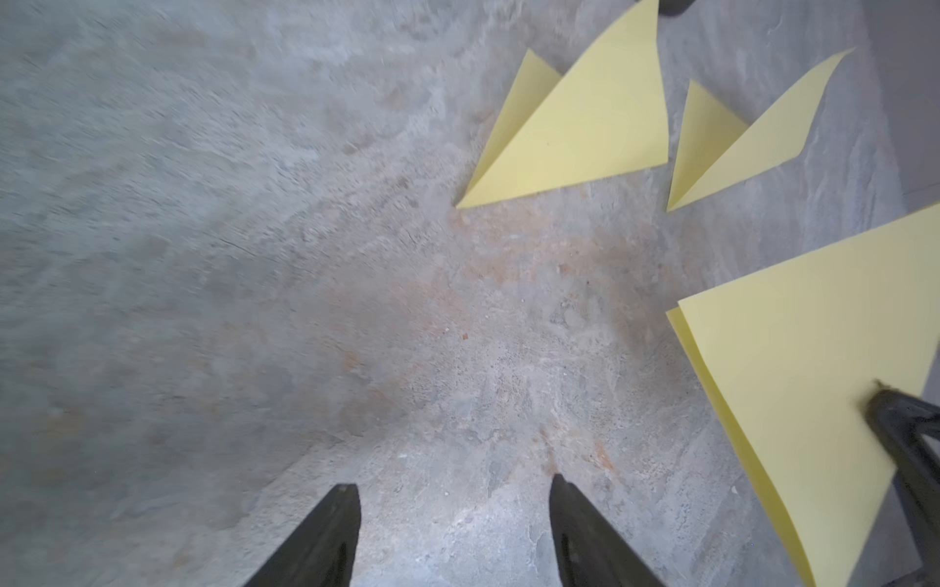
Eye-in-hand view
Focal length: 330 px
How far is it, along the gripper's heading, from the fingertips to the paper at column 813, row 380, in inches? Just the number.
2.7
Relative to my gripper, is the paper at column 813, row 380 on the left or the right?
right
